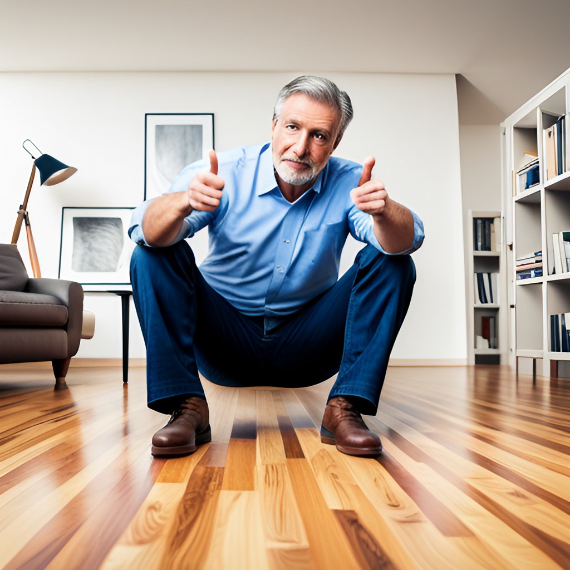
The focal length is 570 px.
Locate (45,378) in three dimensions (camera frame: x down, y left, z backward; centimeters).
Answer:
(62, 159, -377)

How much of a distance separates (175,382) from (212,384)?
7.15 feet

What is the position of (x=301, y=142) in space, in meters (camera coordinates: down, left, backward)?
(-0.35, -0.04, -1.39)

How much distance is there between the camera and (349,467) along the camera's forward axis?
108cm

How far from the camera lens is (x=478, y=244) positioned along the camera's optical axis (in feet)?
20.1

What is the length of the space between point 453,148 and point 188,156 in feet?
8.35

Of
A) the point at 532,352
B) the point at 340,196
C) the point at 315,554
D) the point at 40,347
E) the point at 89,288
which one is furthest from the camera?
the point at 89,288

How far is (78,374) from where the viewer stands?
417 cm

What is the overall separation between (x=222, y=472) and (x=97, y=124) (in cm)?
507

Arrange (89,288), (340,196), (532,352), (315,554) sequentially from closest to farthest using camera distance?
(315,554) → (340,196) → (532,352) → (89,288)

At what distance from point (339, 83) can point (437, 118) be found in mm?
1014

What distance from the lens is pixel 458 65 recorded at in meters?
5.39

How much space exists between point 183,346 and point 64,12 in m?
4.22

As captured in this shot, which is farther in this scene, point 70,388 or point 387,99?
point 387,99

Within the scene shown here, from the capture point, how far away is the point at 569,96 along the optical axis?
3.77m

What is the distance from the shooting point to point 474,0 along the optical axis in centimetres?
438

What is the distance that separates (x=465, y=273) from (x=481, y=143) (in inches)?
72.9

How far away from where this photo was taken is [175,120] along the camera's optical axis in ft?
17.7

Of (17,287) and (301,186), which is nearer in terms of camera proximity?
(301,186)

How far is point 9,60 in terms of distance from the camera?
5242mm

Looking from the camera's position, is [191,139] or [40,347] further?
[191,139]

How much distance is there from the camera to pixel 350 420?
1275mm

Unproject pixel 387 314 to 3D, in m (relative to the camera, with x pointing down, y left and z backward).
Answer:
(0.07, -0.24, -1.32)
